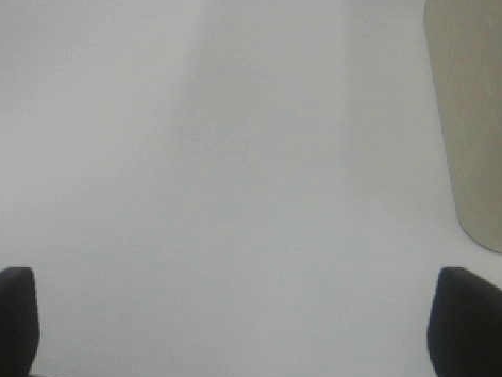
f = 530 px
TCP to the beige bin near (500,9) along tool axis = 24.3 cm
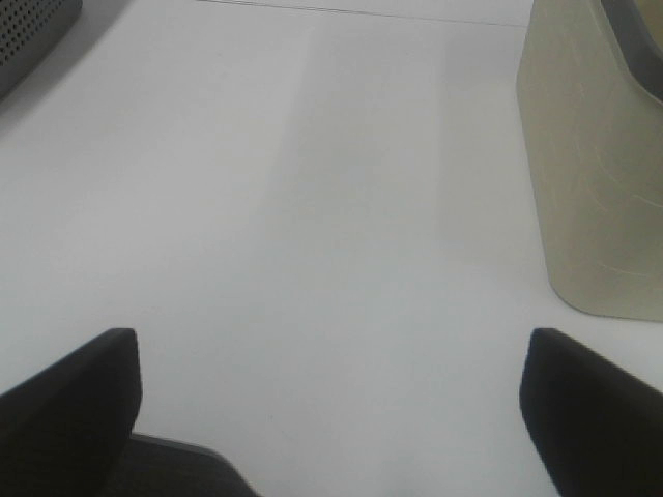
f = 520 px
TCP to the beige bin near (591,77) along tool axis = 24.4 cm
